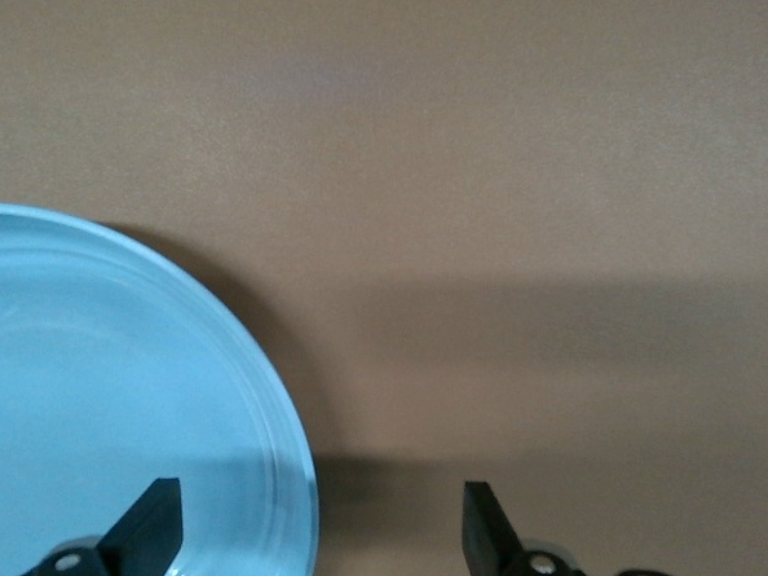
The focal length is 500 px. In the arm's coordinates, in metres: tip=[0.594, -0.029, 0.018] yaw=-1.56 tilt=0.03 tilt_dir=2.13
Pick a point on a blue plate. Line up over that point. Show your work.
Blue plate: pixel (85, 388)
Where the gripper would land: (331, 467)
Offset right in the image ≈ -0.086 m
Offset up in the image ≈ 0.032 m
Image right, in the arm's axes = (cos(yaw), sin(yaw)) = (cos(-1.56), sin(-1.56)) = (0.011, -1.000)
Image up, in the arm's axes = (-sin(yaw), cos(yaw)) = (1.000, 0.011)
Move = offset right × image right + offset up × image up = -0.086 × (0.011, -1.000) + 0.032 × (1.000, 0.011) = (0.031, 0.086) m
New position = tip + move = (0.594, -0.029) + (0.031, 0.086) = (0.625, 0.057) m
Distance to move = √(0.031² + 0.086²) = 0.091 m
Lined up before the move (within 0.02 m)? 0.091 ≥ 0.02, so no
